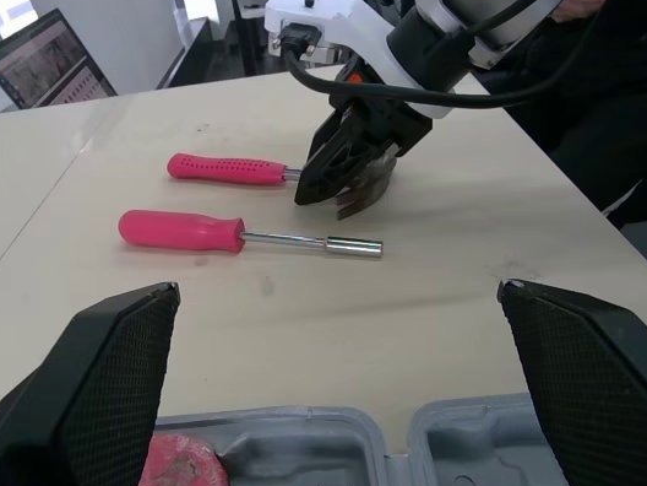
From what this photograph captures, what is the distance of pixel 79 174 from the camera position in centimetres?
42.3

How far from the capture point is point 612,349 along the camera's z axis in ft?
0.225

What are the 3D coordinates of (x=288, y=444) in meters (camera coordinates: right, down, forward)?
(-0.014, 0.078, 0.181)

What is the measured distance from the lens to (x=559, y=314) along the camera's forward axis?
0.264 feet

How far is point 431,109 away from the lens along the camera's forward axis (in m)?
0.265

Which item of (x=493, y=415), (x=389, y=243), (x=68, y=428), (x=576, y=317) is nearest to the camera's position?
(x=68, y=428)

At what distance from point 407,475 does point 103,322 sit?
5.13 inches

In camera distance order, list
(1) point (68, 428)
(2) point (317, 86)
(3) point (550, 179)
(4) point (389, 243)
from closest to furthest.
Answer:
(1) point (68, 428) < (2) point (317, 86) < (4) point (389, 243) < (3) point (550, 179)

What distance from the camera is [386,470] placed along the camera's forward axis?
0.545 feet

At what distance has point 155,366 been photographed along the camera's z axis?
8.5 centimetres

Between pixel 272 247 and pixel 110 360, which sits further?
pixel 272 247

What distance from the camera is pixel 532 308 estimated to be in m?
0.089

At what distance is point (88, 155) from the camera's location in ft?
1.498

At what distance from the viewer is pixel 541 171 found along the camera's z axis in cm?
33.8

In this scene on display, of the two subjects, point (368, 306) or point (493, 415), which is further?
point (368, 306)

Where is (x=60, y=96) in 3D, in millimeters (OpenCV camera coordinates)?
(-487, -271, 866)

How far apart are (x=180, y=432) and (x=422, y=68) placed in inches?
8.37

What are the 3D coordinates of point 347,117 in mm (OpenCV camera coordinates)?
(13, -74, 288)

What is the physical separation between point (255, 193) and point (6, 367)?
0.194 metres

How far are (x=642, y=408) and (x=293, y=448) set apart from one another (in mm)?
142

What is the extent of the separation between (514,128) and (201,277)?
10.97 inches

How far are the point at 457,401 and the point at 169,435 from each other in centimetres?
11.0
